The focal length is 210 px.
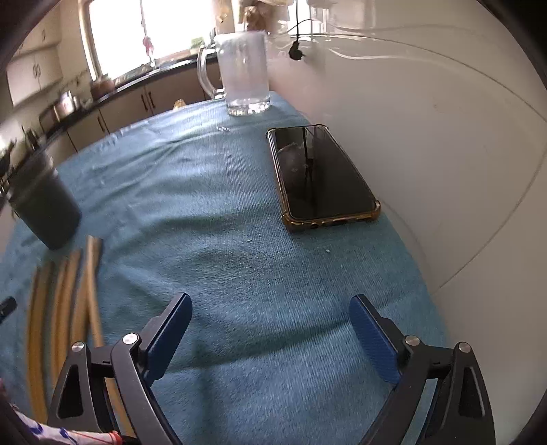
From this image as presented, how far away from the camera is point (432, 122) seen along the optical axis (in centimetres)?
16.5

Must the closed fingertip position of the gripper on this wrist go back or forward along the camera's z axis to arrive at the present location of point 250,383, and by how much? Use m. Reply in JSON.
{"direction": "back", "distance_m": 0.036}

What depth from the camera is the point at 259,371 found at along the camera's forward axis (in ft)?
0.32

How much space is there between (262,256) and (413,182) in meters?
0.25

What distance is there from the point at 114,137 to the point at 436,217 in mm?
625

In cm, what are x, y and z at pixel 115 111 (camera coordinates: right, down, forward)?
(-102.5, -83.2, 92.3)

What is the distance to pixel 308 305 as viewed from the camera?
0.393 ft

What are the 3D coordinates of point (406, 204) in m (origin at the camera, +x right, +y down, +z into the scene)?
(0.206, -0.049, 0.267)

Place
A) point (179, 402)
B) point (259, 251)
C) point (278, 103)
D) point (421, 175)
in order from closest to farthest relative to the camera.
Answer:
point (179, 402)
point (259, 251)
point (421, 175)
point (278, 103)

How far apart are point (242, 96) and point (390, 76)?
23.7 centimetres

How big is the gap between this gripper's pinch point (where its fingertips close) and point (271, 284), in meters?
0.007

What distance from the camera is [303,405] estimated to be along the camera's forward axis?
0.271 feet

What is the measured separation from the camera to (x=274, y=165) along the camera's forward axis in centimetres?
19.4

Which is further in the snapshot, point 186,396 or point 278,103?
point 278,103

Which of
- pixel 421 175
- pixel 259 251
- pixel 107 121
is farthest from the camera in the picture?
pixel 107 121

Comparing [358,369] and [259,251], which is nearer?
[358,369]

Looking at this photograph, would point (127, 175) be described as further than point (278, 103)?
No

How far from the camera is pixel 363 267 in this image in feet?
0.43

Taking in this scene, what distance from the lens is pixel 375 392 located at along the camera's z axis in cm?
8.1

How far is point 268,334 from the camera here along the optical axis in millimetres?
110

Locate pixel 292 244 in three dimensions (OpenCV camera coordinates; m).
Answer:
(0.016, 0.006, 0.147)

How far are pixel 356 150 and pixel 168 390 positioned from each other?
1.444 feet

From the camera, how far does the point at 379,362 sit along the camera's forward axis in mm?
69

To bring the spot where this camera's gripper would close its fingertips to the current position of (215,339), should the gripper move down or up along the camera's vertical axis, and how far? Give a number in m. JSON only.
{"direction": "down", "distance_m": 0.023}

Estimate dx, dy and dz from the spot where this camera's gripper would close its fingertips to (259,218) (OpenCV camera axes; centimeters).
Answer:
(-0.9, -5.1, 3.5)

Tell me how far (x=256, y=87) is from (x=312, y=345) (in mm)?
355

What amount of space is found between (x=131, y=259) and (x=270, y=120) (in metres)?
0.26
